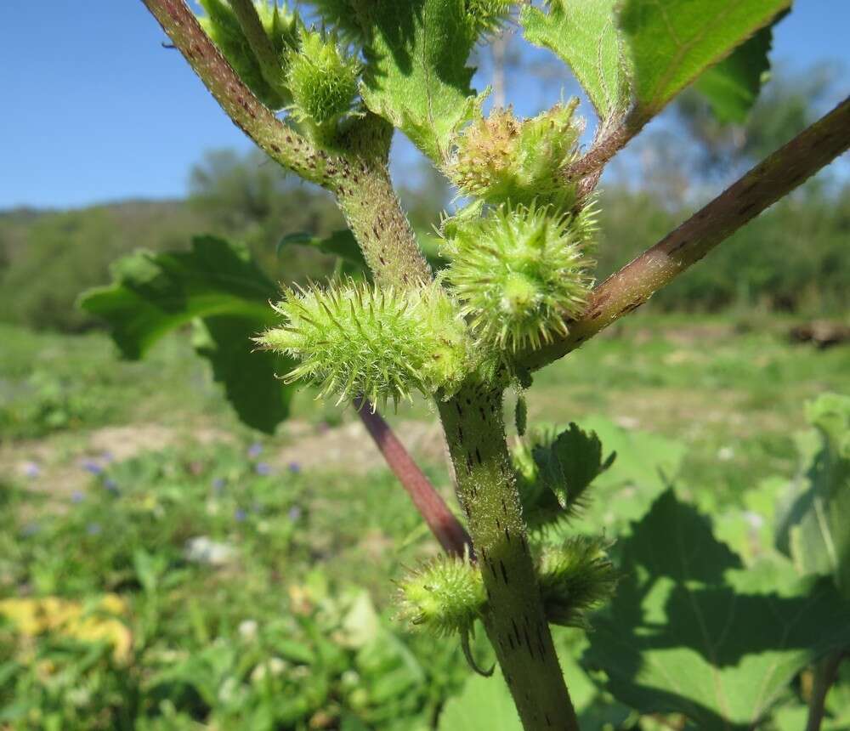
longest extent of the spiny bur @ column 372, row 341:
0.9 inches
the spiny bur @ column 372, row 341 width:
0.4 inches
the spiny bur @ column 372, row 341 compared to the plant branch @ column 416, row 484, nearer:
The spiny bur
